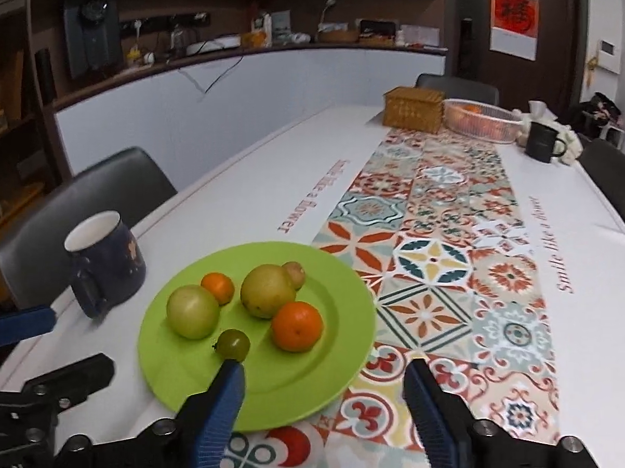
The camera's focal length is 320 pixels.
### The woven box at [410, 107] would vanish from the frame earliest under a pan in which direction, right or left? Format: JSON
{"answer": "left"}

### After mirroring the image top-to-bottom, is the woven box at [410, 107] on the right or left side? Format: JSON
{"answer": "right"}

